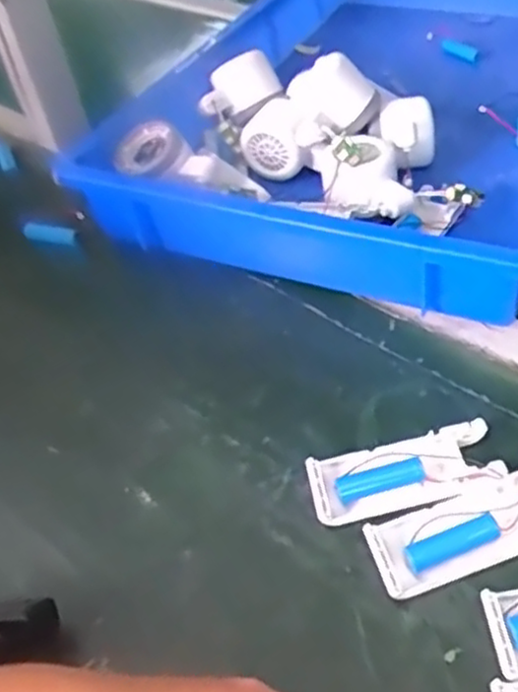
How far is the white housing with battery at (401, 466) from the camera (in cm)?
39.5
